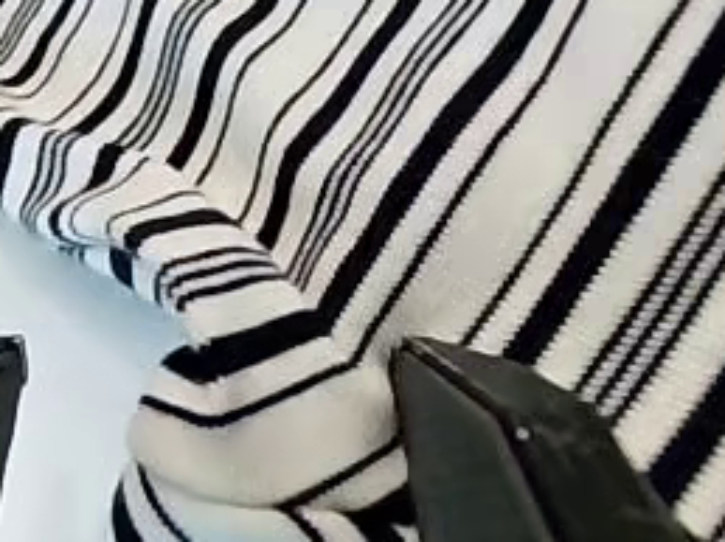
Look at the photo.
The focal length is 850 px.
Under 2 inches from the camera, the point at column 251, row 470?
No.
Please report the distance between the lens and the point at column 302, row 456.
4 inches.
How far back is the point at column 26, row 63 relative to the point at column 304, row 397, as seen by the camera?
2 inches.
